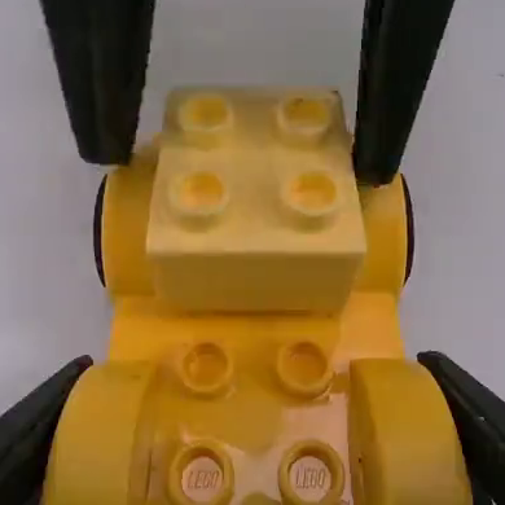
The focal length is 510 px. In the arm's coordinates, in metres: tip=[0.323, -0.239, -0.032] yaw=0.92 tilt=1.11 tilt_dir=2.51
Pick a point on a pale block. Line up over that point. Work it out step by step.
Pale block: at (257, 280)
Going straight down, the gripper lands at: (258, 382)
Error right in the picture ≈ 0.001 m
Error up in the picture ≈ 0.007 m
Picture right, in the arm's axes = (cos(yaw), sin(yaw)) = (cos(0.92), sin(0.92)) = (0.606, 0.796)
Picture up, in the arm's axes = (-sin(yaw), cos(yaw)) = (-0.796, 0.606)
Move = error right × picture right + error up × picture up = 0.001 × (0.606, 0.796) + 0.007 × (-0.796, 0.606) = (-0.005, 0.005) m
Target = tip + move = (0.323, -0.239) + (-0.005, 0.005) = (0.318, -0.234) m
Distance to move = √((-0.005)² + 0.005²) = 0.007 m
Lined up already (within 0.02 m)? 0.007 < 0.02, so yes
